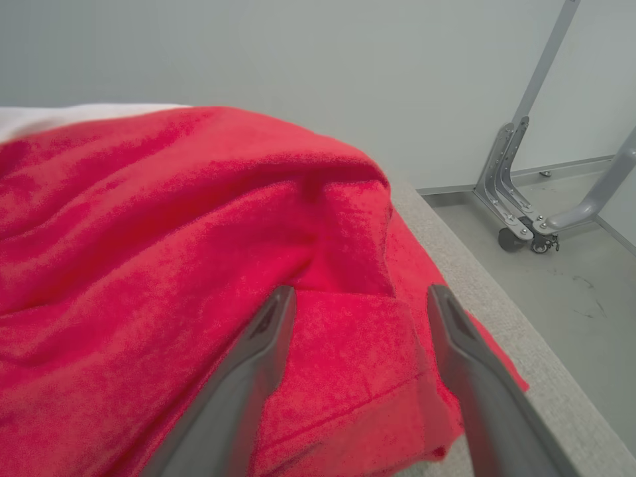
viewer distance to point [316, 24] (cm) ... 54.4
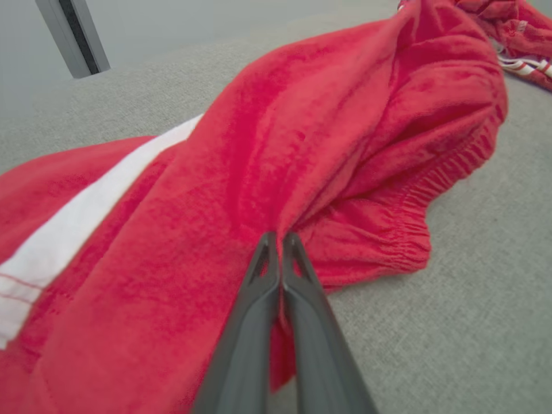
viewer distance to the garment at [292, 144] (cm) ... 11.1
